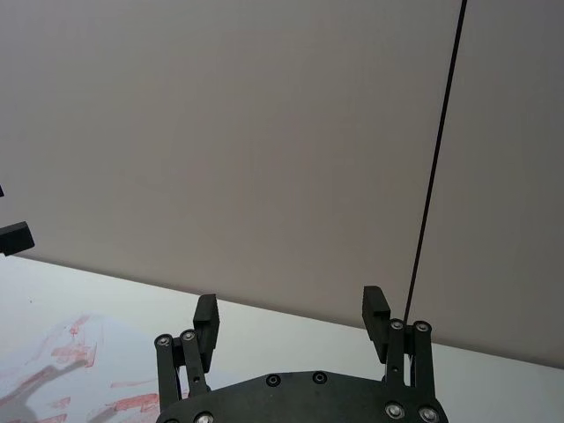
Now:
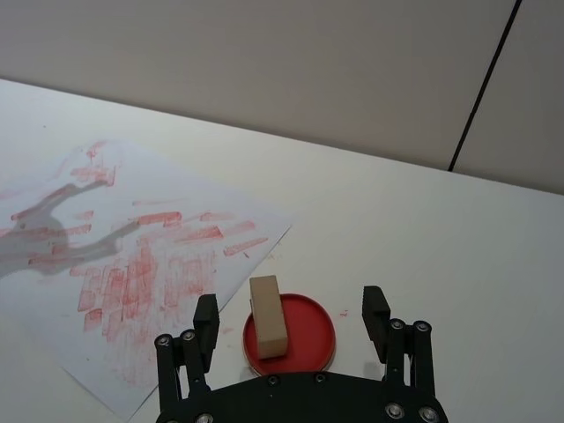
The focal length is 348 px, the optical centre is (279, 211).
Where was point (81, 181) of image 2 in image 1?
[61, 363]
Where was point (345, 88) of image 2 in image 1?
[306, 269]
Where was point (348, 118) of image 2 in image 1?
[310, 292]
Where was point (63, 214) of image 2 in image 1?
[38, 403]
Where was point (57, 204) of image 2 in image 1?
[34, 391]
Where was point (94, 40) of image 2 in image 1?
[91, 225]
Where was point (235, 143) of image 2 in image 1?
hidden
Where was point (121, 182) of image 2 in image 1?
[101, 362]
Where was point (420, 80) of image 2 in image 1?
[365, 265]
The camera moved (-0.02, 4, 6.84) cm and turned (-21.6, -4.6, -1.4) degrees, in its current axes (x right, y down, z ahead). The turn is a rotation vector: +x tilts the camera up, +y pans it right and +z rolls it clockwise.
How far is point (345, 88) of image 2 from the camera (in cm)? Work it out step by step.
Match in image 1: (306, 269)
Lens distortion: small
With the camera's turn undone = (306, 269) rotated by (21.6, 4.6, 1.4) degrees = (335, 137)
Parallax in y = 137 − 88 = 49 px
Pixels from centre = 137 − 211 = -74 px
Depth = (focal length × move down − pixels from centre × move ahead) / parallax = (348 × 4 − (-74) × 6.84) / 49 = (1392 − (-506.16)) / 49 = 1898.16 / 49 = 38.7 cm
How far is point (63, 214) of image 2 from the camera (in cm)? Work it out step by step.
Match in image 1: (38, 403)
Lens distortion: small
With the camera's turn undone = (38, 403) rotated by (21.6, 4.6, 1.4) degrees = (99, 246)
Parallax in x = 99 − 63 = 36 px
Pixels from centre = 99 − 279 = -180 px
Depth = (focal length × move right − pixels from centre × move ahead) / parallax = (348 × (-0.02) − (-180) × 6.84) / 36 = (-6.96 − (-1231.2)) / 36 = 1224.24 / 36 = 34.0 cm
